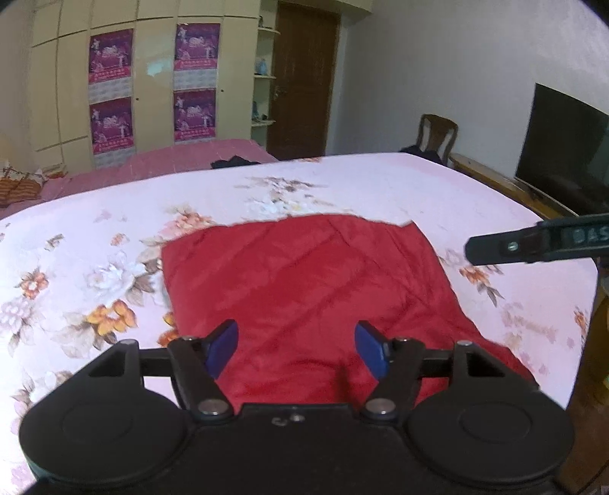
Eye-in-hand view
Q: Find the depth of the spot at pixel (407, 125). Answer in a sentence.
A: The spot at pixel (407, 125) sits about 2.39 metres away.
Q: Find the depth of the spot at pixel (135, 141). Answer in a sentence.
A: The spot at pixel (135, 141) sits about 1.97 metres away.
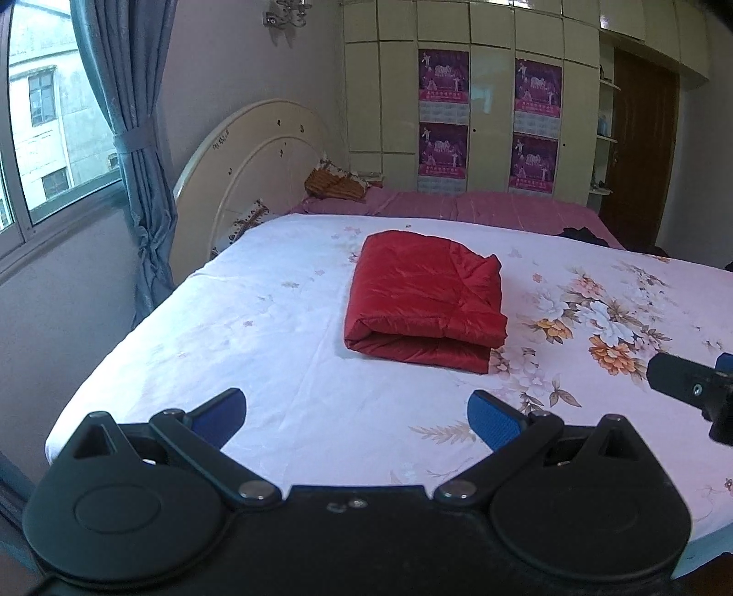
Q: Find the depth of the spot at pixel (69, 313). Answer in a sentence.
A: The spot at pixel (69, 313) sits about 0.68 metres away.
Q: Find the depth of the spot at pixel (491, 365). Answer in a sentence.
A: The spot at pixel (491, 365) sits about 0.45 metres away.
